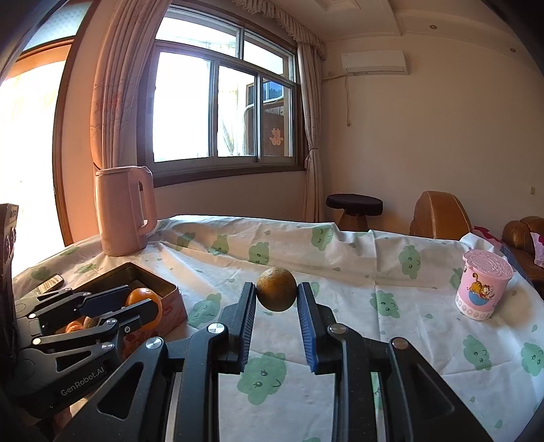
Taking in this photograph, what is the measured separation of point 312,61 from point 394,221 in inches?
85.08

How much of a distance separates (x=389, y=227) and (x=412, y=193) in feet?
1.624

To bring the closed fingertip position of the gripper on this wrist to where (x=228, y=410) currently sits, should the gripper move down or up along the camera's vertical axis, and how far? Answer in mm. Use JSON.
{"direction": "down", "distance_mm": 119}

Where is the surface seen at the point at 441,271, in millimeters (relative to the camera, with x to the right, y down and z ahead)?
(308, 68, 289)

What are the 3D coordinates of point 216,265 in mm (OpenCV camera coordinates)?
(-111, 59, 389)

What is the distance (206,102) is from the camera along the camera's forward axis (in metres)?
1.329

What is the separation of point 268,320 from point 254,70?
6.813ft

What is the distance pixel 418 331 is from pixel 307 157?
2.310 m

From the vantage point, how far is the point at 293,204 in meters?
2.296

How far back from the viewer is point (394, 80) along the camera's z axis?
160.5 cm

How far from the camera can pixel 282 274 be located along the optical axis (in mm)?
120

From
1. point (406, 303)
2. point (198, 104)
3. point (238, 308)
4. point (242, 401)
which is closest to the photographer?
point (238, 308)

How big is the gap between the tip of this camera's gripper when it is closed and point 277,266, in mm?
259

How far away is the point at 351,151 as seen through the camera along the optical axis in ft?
7.338

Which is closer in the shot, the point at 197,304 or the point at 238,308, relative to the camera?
the point at 238,308

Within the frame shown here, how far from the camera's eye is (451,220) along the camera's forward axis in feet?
2.877

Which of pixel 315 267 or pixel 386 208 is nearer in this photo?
pixel 315 267

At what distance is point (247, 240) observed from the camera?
423mm

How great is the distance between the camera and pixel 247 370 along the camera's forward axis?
17.9cm

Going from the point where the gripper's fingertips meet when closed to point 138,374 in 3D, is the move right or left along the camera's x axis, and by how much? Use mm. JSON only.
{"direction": "left", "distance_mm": 48}

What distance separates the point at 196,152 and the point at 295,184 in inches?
46.85

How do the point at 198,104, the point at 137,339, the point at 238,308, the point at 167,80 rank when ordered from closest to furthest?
the point at 238,308, the point at 137,339, the point at 167,80, the point at 198,104

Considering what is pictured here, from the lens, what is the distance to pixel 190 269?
1.187 ft

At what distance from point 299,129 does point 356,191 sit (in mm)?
995

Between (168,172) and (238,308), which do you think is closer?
(238,308)

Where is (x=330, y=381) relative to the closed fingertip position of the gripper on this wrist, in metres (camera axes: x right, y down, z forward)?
(0.053, 0.107, 0.032)

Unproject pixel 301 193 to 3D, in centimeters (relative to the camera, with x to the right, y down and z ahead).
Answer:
(31.3, -46.7, 237.6)
